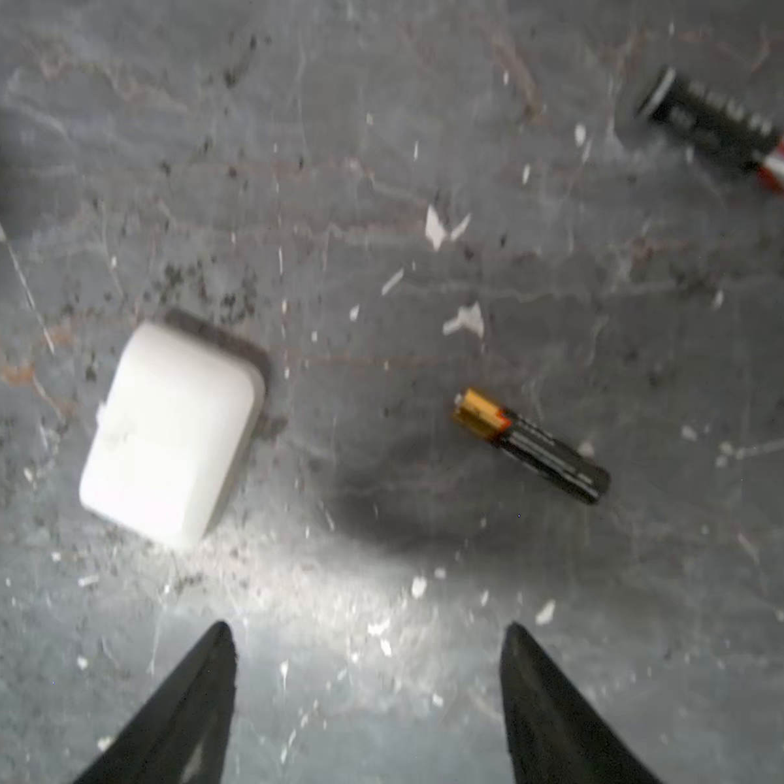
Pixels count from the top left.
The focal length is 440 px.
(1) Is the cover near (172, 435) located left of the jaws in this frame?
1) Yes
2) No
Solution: 1
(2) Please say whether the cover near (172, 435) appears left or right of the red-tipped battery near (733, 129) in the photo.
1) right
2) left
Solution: 2
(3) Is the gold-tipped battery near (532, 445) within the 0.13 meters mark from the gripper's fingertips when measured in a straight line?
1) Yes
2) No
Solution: 1
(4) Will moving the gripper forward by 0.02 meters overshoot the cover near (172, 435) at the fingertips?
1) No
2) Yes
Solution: 1
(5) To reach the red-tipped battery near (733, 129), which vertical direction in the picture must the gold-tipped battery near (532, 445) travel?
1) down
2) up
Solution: 2
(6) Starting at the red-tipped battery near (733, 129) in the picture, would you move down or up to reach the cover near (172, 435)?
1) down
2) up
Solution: 1
